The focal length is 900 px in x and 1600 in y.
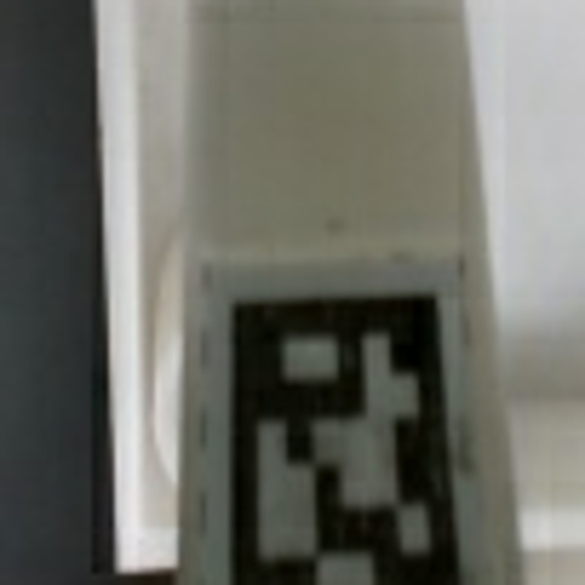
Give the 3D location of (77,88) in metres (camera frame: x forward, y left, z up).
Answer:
(0.203, 0.048, 0.026)

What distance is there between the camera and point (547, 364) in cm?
23.6

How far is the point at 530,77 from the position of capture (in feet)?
0.688

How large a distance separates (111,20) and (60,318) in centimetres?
6.6

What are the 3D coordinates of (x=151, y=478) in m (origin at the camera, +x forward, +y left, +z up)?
(0.202, 0.031, -0.023)

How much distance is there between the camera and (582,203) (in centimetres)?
22.2

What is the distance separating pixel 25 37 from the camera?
19.8cm

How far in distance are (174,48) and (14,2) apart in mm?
35

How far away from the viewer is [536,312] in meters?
0.230

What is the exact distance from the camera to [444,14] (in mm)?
87

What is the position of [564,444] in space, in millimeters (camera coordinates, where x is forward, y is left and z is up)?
(230, -69, -22)

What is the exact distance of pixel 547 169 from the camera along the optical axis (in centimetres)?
21.8

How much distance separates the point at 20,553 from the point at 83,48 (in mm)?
86

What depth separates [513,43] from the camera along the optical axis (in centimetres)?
20.7

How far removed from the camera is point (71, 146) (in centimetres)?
20.7
